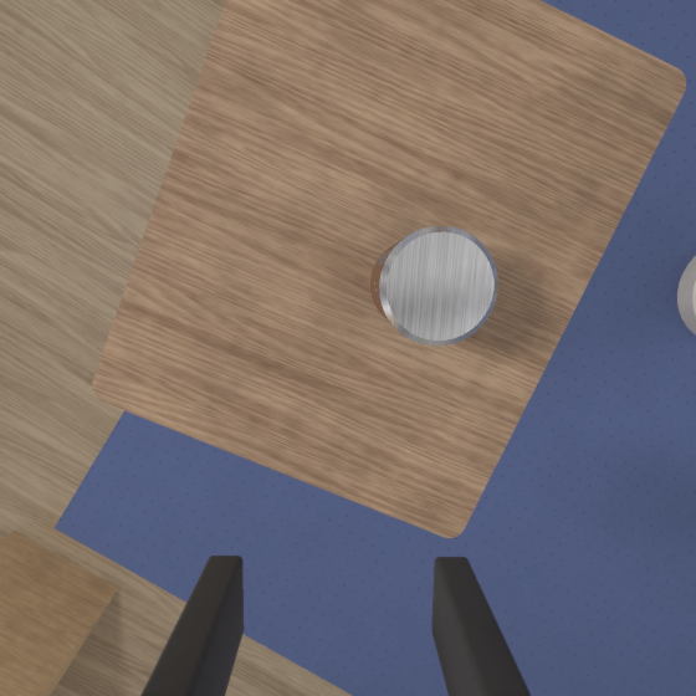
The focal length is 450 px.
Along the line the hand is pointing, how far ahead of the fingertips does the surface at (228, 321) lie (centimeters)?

28.5 cm

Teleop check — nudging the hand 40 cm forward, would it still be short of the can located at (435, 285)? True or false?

false

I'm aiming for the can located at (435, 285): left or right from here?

right

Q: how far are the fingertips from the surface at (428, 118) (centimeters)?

35.8 cm

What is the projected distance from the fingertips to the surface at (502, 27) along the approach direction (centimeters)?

27.8 cm

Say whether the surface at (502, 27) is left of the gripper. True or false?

false

